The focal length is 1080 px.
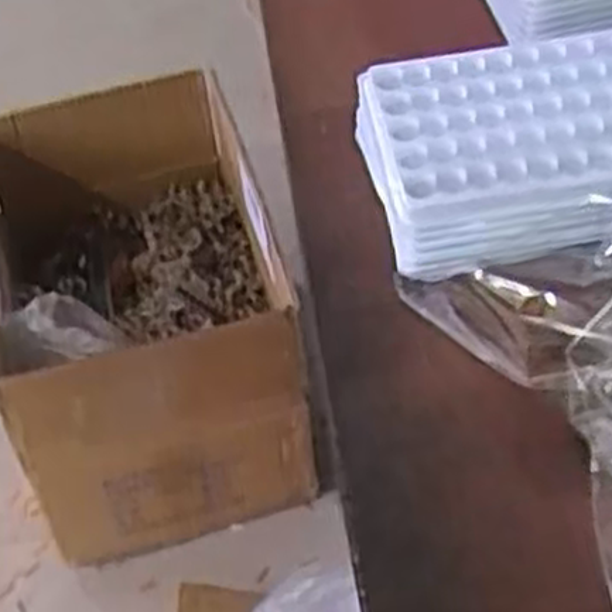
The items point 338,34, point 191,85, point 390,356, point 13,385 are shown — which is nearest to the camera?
point 390,356

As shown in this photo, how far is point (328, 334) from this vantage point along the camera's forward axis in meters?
0.406

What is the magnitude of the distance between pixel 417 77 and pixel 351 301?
10.1cm

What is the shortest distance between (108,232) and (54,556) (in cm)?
36.9

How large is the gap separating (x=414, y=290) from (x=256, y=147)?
115.5cm

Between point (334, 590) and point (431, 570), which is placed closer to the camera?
point (431, 570)

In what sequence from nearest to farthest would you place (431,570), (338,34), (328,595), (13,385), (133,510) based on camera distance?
1. (431,570)
2. (338,34)
3. (328,595)
4. (13,385)
5. (133,510)

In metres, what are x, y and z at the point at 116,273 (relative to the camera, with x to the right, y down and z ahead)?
(-0.215, -0.037, 1.219)

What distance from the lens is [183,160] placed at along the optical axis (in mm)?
1276

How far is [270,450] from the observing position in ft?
3.511

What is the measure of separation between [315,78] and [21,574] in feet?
2.736

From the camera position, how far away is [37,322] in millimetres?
1010

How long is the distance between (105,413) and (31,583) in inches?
11.81

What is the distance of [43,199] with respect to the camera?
1.253 meters

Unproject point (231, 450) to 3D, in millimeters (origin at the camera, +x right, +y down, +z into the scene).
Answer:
(-71, 134, 1036)

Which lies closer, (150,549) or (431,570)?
(431,570)

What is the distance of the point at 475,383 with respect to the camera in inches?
15.43

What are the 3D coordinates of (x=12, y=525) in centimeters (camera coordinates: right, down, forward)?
(-31.8, 23.5, 118.6)

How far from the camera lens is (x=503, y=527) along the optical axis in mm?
361

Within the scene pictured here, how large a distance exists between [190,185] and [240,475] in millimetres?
379

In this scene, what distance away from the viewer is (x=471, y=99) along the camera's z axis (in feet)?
1.421

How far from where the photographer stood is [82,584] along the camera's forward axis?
1.155 m

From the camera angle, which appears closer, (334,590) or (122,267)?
(334,590)
